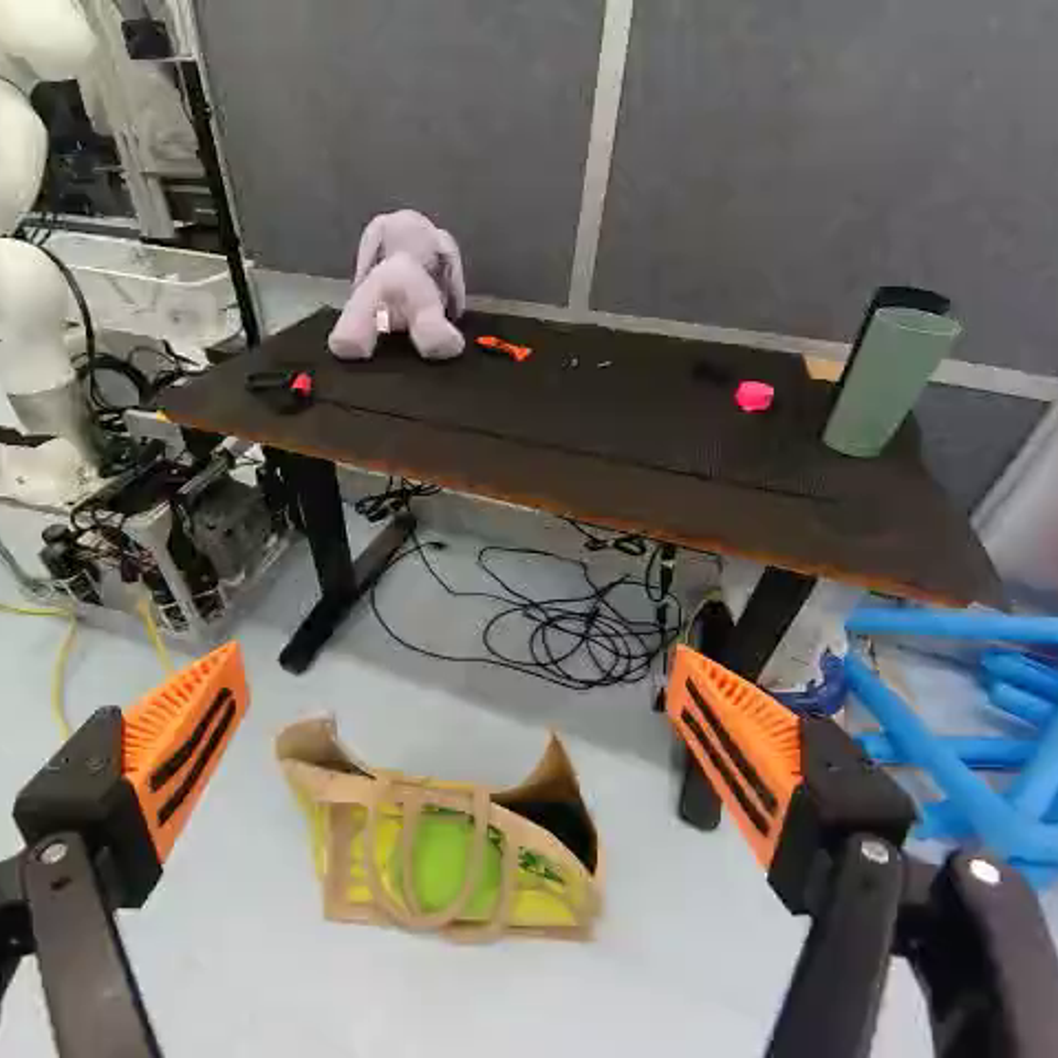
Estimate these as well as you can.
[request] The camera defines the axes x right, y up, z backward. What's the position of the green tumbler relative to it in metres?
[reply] [0.524, 0.243, -0.602]
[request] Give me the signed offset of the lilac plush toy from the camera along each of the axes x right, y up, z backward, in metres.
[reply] [-0.087, 0.493, -0.908]
